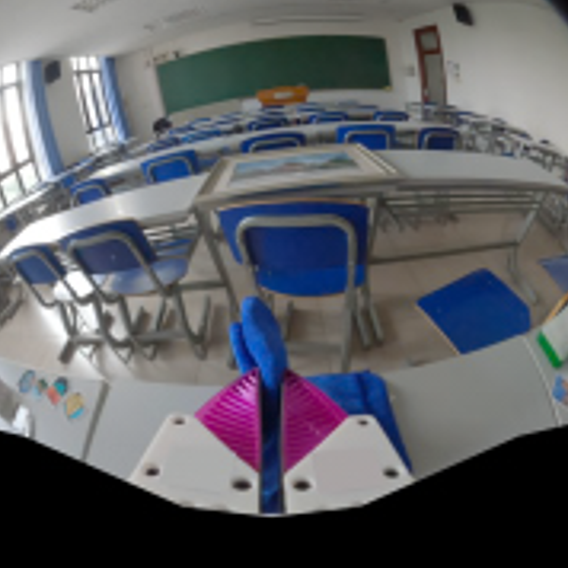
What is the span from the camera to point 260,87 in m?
5.268

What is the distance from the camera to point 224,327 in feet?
4.888

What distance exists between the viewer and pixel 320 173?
83.7cm

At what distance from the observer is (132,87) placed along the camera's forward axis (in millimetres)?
4776

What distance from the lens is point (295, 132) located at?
4.762ft

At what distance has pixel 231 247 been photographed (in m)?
0.767

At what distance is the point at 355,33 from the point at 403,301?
675.7 centimetres

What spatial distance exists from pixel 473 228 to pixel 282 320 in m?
1.868

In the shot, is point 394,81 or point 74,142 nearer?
point 74,142

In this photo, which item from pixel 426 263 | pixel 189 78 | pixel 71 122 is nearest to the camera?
pixel 426 263

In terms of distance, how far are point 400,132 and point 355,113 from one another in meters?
0.893

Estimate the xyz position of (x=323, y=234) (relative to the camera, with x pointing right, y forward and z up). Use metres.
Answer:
(0.098, 0.672, 0.120)

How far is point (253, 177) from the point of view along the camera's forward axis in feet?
2.899

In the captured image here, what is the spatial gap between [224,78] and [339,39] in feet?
9.645

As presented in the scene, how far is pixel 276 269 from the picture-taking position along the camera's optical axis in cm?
80.0

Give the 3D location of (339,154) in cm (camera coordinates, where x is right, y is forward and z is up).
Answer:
(22.0, 98.1, 49.3)

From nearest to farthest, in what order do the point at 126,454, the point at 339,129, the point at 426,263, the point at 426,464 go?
1. the point at 426,464
2. the point at 126,454
3. the point at 339,129
4. the point at 426,263

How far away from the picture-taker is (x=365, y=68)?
197.42 inches

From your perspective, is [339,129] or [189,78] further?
[189,78]

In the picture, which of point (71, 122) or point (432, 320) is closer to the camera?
point (432, 320)

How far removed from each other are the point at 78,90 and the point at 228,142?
5111 mm

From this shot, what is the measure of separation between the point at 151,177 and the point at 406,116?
7.520ft

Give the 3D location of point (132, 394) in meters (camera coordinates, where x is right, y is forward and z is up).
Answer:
(-0.200, 0.314, -0.152)
